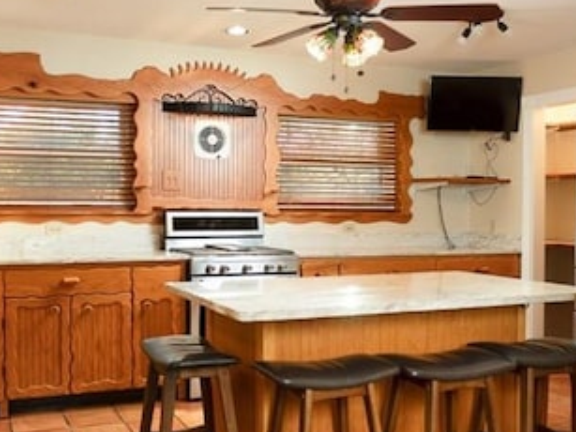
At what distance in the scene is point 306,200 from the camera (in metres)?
5.39

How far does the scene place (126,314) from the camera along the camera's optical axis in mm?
4195

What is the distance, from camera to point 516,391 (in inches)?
115

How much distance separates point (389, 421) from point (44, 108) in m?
3.19

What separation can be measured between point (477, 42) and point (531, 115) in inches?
33.4

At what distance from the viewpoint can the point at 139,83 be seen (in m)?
4.76

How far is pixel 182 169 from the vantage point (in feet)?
16.1

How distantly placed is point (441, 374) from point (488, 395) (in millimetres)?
285

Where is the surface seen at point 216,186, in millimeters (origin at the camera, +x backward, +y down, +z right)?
(-5009, -211, -527)

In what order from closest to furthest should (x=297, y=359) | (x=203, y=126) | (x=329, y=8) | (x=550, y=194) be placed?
1. (x=297, y=359)
2. (x=329, y=8)
3. (x=203, y=126)
4. (x=550, y=194)

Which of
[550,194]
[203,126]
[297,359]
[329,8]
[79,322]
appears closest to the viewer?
[297,359]

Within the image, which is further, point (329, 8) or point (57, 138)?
point (57, 138)

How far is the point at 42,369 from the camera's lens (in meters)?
4.00

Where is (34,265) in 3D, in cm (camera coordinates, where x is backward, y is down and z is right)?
(-395, 29, -149)

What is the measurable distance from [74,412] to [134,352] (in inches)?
19.8

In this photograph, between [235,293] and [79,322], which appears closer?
[235,293]

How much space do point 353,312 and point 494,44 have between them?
321cm

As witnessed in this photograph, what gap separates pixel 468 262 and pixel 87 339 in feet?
9.27

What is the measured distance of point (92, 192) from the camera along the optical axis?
185 inches

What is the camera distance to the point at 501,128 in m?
5.45

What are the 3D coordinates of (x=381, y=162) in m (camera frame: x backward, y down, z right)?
(-5.66, -0.43, 0.75)

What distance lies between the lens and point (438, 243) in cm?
579

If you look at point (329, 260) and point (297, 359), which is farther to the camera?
point (329, 260)
